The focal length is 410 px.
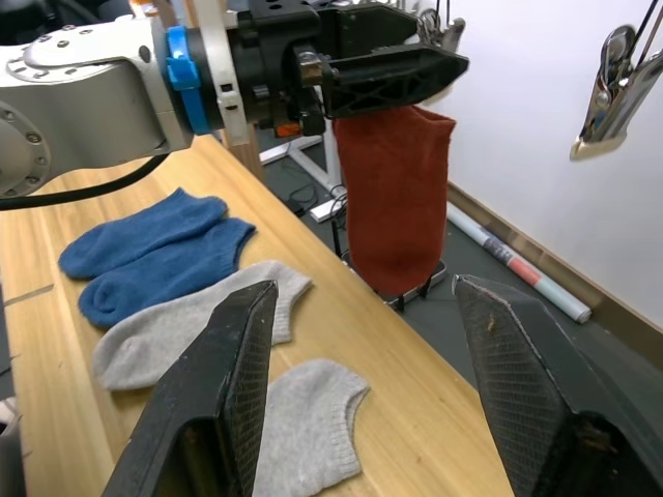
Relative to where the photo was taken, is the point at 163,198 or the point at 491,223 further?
the point at 491,223

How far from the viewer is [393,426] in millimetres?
308

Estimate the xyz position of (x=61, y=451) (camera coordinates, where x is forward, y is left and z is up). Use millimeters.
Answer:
(318, 214, -160)

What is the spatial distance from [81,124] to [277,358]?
9.61 inches

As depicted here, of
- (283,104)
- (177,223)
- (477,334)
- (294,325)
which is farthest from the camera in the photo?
(177,223)

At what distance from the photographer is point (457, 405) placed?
0.314 metres

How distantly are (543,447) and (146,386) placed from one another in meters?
0.356

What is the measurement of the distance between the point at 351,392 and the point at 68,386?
0.830ft

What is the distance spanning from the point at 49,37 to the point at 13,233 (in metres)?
0.452

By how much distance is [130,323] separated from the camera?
37.3 cm

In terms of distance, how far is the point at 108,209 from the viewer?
541mm

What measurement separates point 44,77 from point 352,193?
21.0 centimetres

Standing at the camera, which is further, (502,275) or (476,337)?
(502,275)

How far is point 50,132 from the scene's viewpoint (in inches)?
6.94

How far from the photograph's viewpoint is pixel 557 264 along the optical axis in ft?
3.624

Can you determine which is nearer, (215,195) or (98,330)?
(98,330)

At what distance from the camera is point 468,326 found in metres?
0.098

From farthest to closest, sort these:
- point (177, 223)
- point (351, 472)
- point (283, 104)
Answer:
point (177, 223) → point (351, 472) → point (283, 104)

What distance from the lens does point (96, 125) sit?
0.586 feet

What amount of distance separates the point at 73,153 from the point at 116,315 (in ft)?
0.837

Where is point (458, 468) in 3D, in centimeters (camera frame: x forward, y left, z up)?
(28.3, -8.8, -15.4)

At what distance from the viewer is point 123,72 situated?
172 millimetres

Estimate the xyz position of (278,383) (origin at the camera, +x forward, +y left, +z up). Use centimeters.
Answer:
(33.6, 4.5, -11.2)
